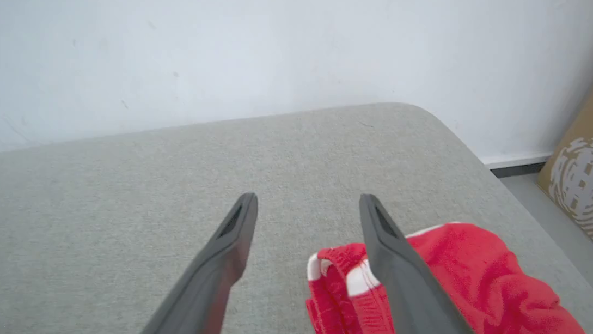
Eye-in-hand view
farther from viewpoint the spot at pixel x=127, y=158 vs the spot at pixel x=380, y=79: the spot at pixel x=380, y=79
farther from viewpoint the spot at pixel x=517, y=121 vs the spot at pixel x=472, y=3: the spot at pixel x=517, y=121
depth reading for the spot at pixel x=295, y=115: 44.5 centimetres
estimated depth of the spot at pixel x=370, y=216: 9.5 centimetres
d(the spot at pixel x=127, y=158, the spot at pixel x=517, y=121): 85.6 centimetres
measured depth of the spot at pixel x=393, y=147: 34.9 centimetres
